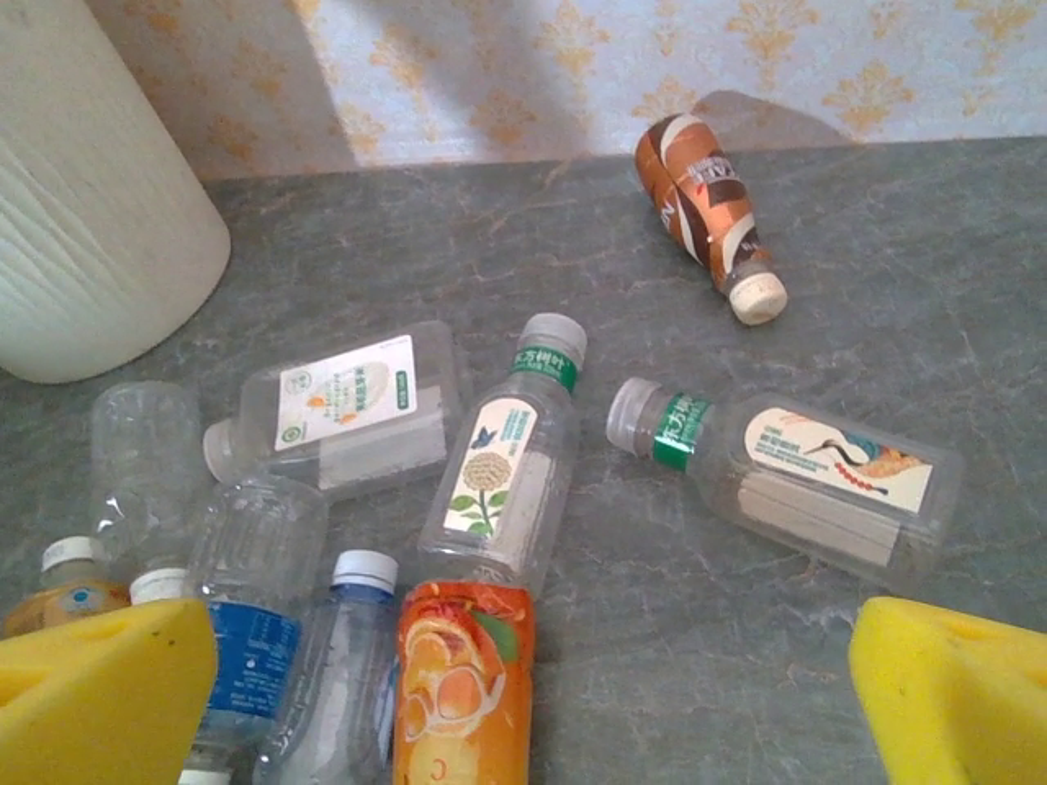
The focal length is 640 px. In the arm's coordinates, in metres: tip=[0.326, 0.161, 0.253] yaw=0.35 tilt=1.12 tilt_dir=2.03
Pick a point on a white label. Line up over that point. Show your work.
White label: at (362, 388)
Spot straight below the gripper: below the image
Offset right in the image: about -0.144 m
Offset up in the image: about 0.203 m
Image right, in the arm's axes = (cos(yaw), sin(yaw)) = (cos(0.35), sin(0.35)) = (0.939, 0.343)
Image up, in the arm's axes = (-sin(yaw), cos(yaw)) = (-0.343, 0.939)
Move = offset right * image right + offset up * image up = -0.144 * (0.939, 0.343) + 0.203 * (-0.343, 0.939) = (-0.205, 0.141) m
New position = tip + move = (0.326, 0.161) + (-0.205, 0.141) = (0.121, 0.302) m
Distance to move = sqrt((-0.205)^2 + 0.141^2) = 0.249 m
Lined up before moving (within 0.02 m)? 0.249 >= 0.02, so no
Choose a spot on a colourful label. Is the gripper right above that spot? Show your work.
Colourful label: at (467, 633)
Spot straight below the gripper: below the image
Offset right in the image: about -0.068 m
Offset up in the image: about 0.055 m
Image right, in the arm's axes = (cos(yaw), sin(yaw)) = (cos(0.35), sin(0.35)) = (0.939, 0.343)
Image up, in the arm's axes = (-sin(yaw), cos(yaw)) = (-0.343, 0.939)
Move = offset right * image right + offset up * image up = -0.068 * (0.939, 0.343) + 0.055 * (-0.343, 0.939) = (-0.083, 0.028) m
New position = tip + move = (0.326, 0.161) + (-0.083, 0.028) = (0.243, 0.189) m
Distance to move = sqrt((-0.083)^2 + 0.028^2) = 0.088 m
Lined up (within 0.02 m)? 0.088 >= 0.02, so no
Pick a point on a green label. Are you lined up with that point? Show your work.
Green label: at (681, 421)
Spot straight below the gripper: below the image
Offset right in the image: about 0.036 m
Offset up in the image: about 0.156 m
Image right, in the arm's axes = (cos(yaw), sin(yaw)) = (cos(0.35), sin(0.35)) = (0.939, 0.343)
Image up, in the arm's axes = (-sin(yaw), cos(yaw)) = (-0.343, 0.939)
Move = offset right * image right + offset up * image up = 0.036 * (0.939, 0.343) + 0.156 * (-0.343, 0.939) = (-0.020, 0.159) m
New position = tip + move = (0.326, 0.161) + (-0.020, 0.159) = (0.306, 0.320) m
Distance to move = sqrt((-0.020)^2 + 0.159^2) = 0.160 m
Lined up (within 0.02 m)? 0.160 >= 0.02, so no
